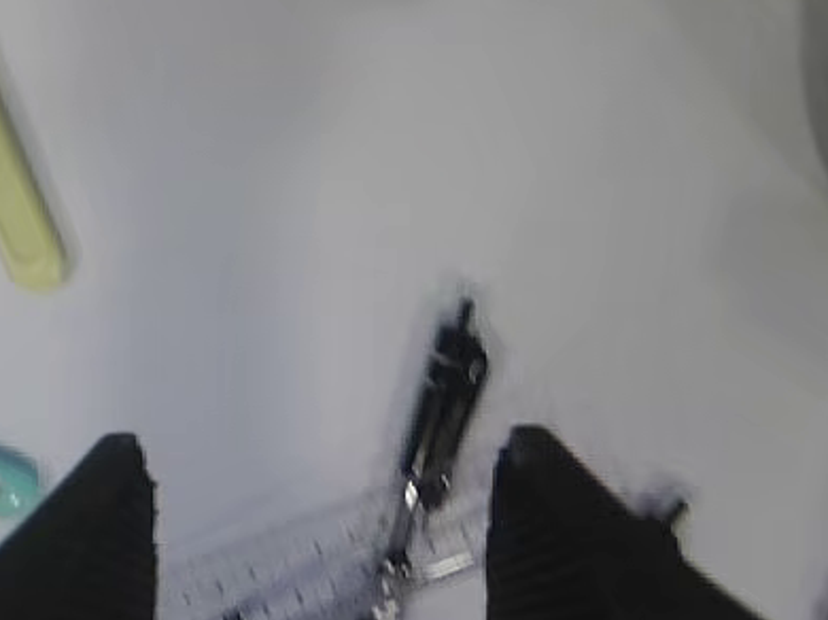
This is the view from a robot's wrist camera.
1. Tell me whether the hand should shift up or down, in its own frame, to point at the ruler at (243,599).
Down
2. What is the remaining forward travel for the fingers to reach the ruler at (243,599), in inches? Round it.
About 5 inches
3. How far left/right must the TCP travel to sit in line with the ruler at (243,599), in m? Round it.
Left 0.02 metres
